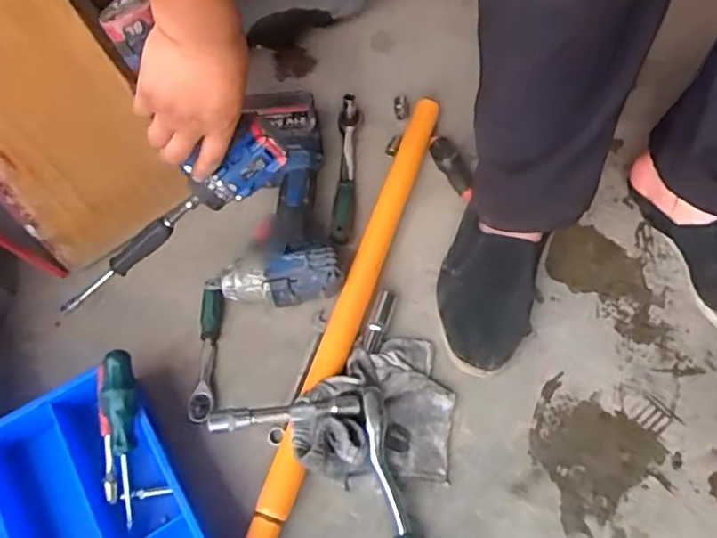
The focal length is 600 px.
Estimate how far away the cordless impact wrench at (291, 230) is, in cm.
71.4
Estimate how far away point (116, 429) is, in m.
0.561
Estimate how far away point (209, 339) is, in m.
0.652
